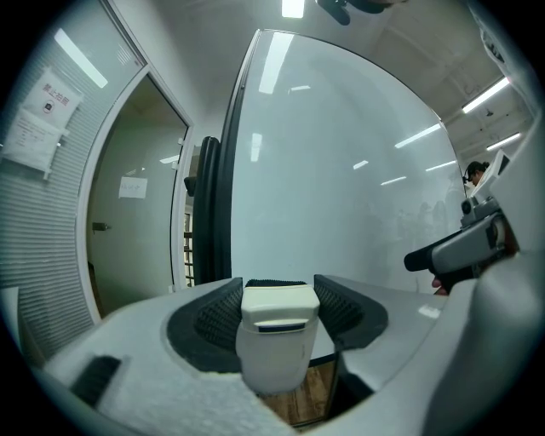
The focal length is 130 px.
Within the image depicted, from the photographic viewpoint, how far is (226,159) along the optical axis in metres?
0.14

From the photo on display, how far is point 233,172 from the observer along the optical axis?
140 mm

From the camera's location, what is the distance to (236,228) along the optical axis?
0.446 feet

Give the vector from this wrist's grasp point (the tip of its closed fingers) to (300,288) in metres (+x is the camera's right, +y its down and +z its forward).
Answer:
(0.010, -0.004, -0.028)

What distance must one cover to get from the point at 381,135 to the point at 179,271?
1.75 metres

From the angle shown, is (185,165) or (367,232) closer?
(367,232)

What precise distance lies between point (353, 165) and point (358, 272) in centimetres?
15.0

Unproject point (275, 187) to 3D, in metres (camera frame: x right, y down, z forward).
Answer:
(0.001, -0.034, 0.145)

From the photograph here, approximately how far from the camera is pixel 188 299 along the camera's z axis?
0.05 metres

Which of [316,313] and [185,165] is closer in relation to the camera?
[316,313]

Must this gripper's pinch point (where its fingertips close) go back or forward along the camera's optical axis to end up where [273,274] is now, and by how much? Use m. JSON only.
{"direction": "forward", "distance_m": 0.026}

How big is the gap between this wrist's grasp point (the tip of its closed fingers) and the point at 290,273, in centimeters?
3.3

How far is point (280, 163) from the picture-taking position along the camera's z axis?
0.15 m

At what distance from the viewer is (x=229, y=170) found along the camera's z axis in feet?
0.45

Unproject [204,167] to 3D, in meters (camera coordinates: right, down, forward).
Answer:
(-0.076, -0.054, 0.125)

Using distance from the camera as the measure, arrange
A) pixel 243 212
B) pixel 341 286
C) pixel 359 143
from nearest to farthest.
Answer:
pixel 341 286 < pixel 243 212 < pixel 359 143

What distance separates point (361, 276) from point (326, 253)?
0.07m

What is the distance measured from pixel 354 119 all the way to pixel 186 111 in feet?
5.92

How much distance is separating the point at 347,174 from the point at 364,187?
0.110 feet

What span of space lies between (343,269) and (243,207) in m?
0.15

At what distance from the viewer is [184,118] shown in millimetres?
1109

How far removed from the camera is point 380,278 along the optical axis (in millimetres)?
154

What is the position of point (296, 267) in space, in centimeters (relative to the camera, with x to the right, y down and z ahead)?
(2.6, 5.8, 14.0)

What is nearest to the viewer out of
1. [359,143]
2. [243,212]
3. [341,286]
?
[341,286]

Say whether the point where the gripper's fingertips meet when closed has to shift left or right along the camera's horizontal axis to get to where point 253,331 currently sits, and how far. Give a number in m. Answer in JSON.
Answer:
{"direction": "left", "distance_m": 0.021}

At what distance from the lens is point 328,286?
0.242ft
